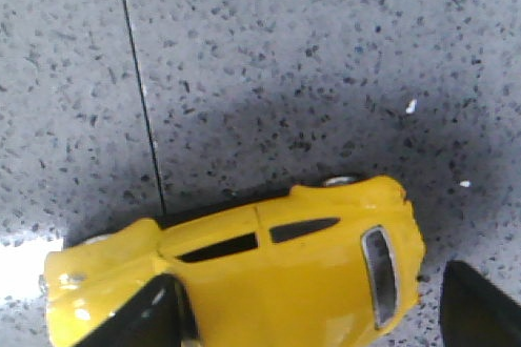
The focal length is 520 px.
1. How much do I need to move up or down, in my own frame, to center the gripper on the yellow beetle at <299, 278>? Reply in plain English.
Viewed through the wrist-mounted camera, the yellow beetle at <299, 278> is displaced vertically from the gripper's boresight by 0.007 meters up.
2. Sideways adjustment for the yellow beetle at <299, 278>? Reply in plain English.
Taken left-right from the claw, the yellow beetle at <299, 278> is located 0.005 meters left.
